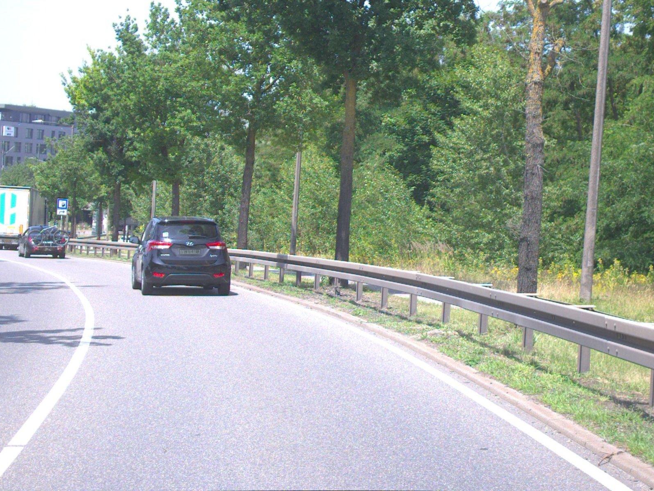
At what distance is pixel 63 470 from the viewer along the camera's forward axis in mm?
8691

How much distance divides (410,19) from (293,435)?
20.1m

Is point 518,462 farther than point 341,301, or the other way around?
point 341,301

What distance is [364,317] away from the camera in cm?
2073

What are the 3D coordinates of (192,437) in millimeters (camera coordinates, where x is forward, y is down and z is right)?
(10005, 1359, -958)

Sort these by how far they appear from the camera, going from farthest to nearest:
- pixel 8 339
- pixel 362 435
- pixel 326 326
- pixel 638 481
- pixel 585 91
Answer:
pixel 585 91 > pixel 326 326 > pixel 8 339 > pixel 362 435 > pixel 638 481

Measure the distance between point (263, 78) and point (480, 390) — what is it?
89.4 feet

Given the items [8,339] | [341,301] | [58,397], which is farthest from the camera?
[341,301]

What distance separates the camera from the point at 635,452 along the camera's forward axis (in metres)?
9.06

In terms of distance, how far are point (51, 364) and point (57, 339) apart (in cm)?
309

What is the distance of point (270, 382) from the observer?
13.3m

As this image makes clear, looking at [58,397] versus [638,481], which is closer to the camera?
[638,481]

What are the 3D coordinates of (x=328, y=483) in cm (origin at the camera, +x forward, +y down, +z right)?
(823, 139, 1)

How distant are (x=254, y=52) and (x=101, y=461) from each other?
3147 cm

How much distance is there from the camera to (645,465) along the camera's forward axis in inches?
341

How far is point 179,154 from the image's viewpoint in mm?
53243

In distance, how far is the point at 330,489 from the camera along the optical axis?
8.09 metres

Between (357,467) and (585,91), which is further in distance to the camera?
(585,91)

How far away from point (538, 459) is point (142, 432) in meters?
2.97

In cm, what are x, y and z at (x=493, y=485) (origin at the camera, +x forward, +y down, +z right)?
(823, 140, 97)

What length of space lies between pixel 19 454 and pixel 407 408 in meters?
3.56

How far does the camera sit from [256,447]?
9.66 meters

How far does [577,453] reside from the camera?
941 centimetres
